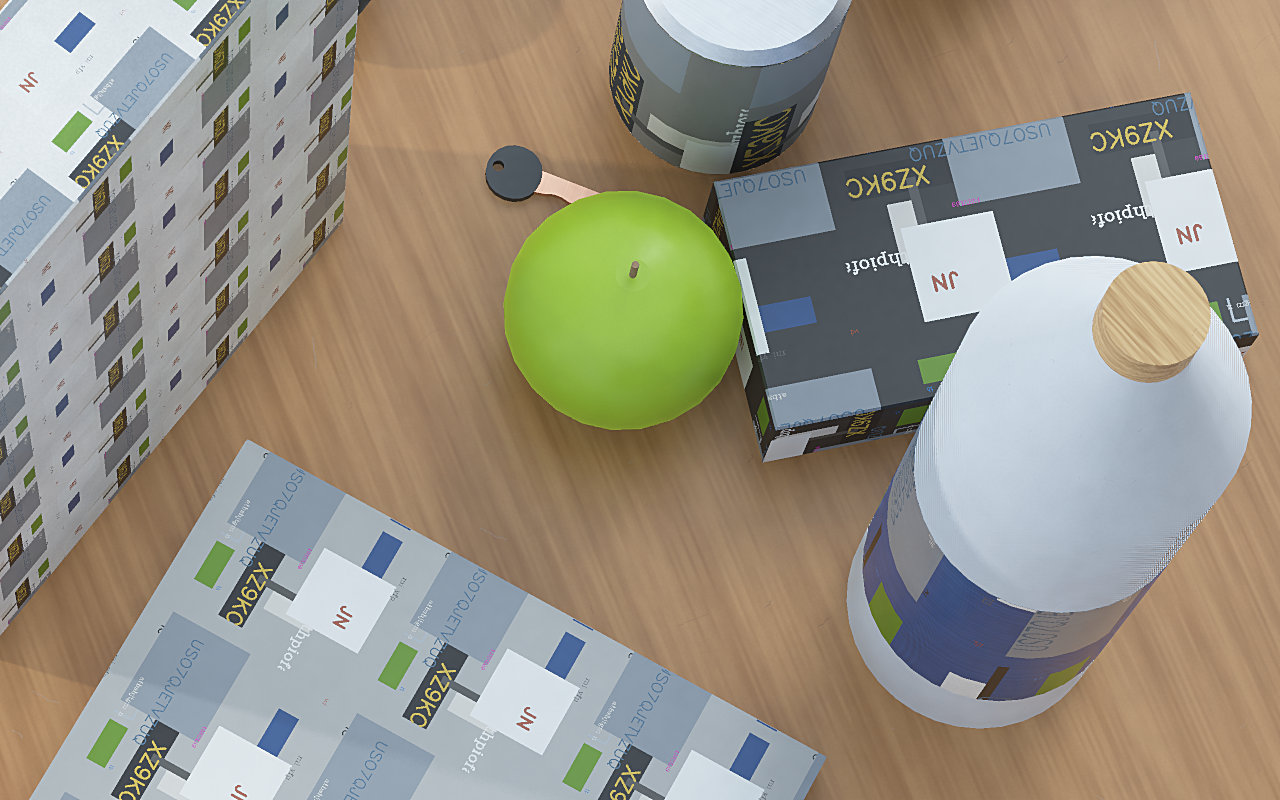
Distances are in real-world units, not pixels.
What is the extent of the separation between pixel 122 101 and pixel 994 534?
288 millimetres

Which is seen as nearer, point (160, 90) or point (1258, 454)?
point (160, 90)

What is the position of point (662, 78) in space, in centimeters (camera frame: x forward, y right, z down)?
(147.1, 0.8, -10.8)

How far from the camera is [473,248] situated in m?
1.52

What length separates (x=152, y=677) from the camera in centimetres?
143.8

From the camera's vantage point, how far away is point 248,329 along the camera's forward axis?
58.96 inches

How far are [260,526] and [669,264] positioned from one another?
161mm

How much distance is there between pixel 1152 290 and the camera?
1.21 m

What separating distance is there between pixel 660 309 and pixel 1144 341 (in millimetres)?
277

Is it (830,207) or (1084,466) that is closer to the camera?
(1084,466)

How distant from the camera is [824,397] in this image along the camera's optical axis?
1.48m

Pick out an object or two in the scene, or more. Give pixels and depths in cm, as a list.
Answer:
- box [938, 245]: 149.5 cm
- key [527, 178]: 152.7 cm

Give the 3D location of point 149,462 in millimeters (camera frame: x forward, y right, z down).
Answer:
(1488, -166, 21)

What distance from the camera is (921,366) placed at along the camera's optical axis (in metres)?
1.48

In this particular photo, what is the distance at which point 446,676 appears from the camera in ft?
4.75

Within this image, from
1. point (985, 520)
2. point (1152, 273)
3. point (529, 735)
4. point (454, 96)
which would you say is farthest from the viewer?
point (454, 96)

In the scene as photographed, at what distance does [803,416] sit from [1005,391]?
224 mm

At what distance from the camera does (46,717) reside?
4.787ft
